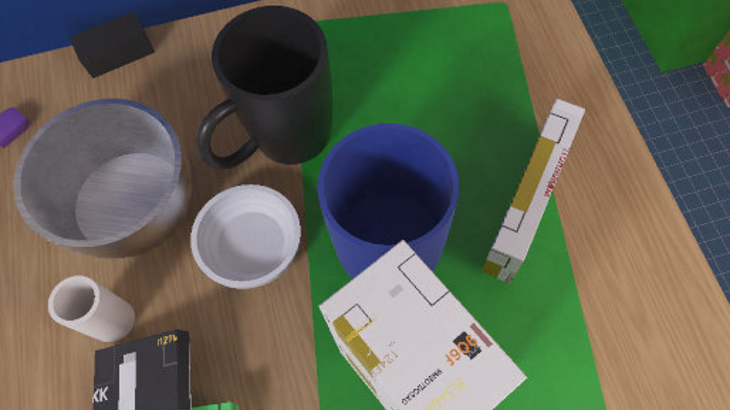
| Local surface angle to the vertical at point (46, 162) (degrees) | 7° |
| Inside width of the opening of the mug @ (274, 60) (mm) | 71 mm |
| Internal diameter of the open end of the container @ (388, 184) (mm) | 83 mm |
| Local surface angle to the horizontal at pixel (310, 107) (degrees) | 89° |
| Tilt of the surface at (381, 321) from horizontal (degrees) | 0° |
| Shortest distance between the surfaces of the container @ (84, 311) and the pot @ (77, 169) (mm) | 19 mm |
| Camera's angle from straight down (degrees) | 24° |
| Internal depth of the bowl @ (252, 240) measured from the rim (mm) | 19 mm |
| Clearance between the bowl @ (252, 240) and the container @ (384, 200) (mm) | 24 mm |
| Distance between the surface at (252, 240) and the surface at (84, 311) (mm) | 131 mm |
